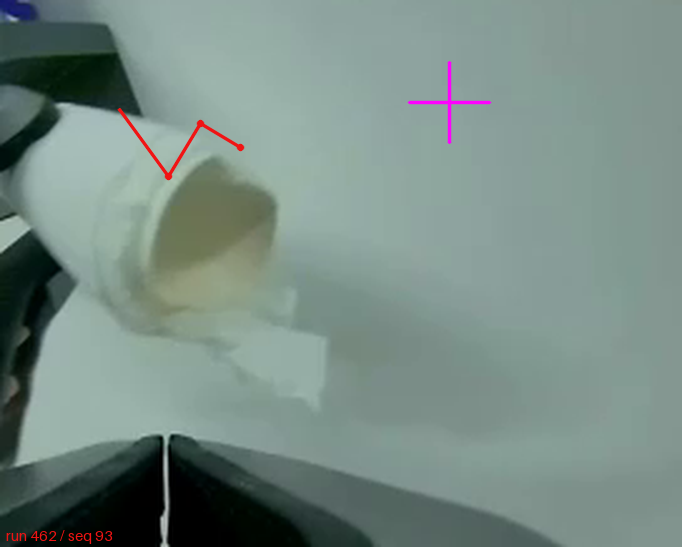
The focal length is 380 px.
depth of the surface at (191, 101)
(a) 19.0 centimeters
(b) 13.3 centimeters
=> a
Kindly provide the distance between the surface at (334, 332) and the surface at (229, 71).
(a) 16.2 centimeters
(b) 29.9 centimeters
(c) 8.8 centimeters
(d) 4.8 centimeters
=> a
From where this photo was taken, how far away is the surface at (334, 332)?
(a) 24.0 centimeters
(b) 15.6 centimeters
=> a
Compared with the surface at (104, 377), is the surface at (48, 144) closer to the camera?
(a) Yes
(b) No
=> a
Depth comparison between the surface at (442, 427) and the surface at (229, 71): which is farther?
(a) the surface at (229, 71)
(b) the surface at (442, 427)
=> b
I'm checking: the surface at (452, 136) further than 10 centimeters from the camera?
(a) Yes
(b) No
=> a
